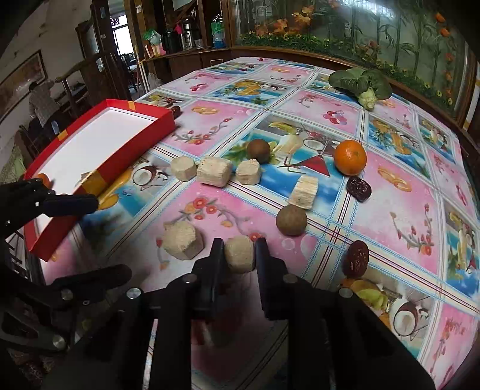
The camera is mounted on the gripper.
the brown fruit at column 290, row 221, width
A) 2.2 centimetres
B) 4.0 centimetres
A
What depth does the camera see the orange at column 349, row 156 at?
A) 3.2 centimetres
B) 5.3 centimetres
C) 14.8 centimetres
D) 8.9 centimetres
C
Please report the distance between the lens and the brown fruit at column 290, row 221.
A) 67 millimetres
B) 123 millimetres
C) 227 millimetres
B
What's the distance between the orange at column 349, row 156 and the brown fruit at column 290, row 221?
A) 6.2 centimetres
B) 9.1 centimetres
B
